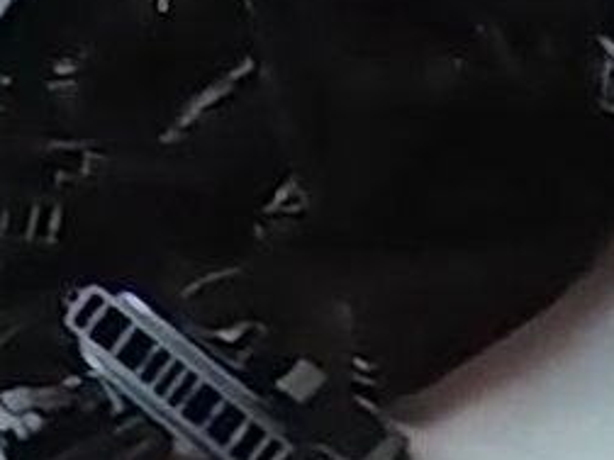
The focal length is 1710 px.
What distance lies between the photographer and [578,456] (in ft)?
1.386

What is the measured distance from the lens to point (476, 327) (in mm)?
454

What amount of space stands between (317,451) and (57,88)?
0.116m

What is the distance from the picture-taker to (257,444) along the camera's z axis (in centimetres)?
41.1

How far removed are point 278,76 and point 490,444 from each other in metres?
0.106

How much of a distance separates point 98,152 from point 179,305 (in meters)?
0.047

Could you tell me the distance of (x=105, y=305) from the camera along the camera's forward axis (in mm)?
439

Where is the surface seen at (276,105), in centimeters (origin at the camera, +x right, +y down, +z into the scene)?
(-0.8, -3.1, 42.9)

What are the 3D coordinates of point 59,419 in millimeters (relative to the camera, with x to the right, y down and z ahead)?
(-61, 47, 432)

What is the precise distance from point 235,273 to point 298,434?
1.87 inches

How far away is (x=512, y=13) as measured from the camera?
1.487 ft

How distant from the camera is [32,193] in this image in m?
0.451

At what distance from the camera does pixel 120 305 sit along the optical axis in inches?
17.24

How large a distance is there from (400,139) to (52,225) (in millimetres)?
94

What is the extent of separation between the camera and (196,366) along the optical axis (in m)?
0.425

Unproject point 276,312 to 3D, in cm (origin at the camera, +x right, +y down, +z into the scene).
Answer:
(-0.8, 2.1, 43.1)

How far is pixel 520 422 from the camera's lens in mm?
433
